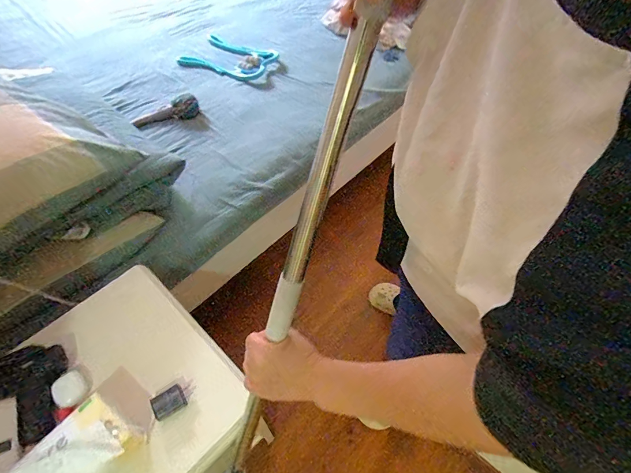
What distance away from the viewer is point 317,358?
0.44 metres

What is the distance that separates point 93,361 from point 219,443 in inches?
10.12

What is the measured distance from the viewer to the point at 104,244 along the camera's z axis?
77.3 cm

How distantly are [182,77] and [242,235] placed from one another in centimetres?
69.1

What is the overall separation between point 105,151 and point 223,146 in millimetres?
426

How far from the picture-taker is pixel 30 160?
61.4cm

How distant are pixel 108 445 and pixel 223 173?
2.257 ft

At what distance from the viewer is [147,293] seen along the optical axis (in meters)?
0.69

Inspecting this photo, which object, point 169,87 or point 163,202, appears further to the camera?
point 169,87

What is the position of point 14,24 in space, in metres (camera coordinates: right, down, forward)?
(-1.155, -0.813, 1.376)

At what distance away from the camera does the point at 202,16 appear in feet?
5.14

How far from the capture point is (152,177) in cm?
81.2

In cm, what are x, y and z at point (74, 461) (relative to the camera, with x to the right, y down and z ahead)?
(-32.4, 30.2, 48.3)

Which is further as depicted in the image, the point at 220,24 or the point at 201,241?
the point at 220,24

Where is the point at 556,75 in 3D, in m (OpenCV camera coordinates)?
(0.102, -0.068, 0.152)

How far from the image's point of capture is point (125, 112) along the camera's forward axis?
114.4cm

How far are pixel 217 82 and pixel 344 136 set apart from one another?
3.535 ft

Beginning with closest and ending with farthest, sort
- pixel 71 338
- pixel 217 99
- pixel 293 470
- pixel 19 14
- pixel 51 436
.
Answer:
pixel 51 436
pixel 71 338
pixel 293 470
pixel 217 99
pixel 19 14

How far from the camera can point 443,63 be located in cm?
22.7

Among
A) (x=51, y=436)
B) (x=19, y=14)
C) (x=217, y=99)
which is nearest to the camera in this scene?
(x=51, y=436)

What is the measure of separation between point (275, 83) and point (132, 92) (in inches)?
19.16

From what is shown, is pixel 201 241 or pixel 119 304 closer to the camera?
pixel 119 304

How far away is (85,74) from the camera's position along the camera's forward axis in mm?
1217
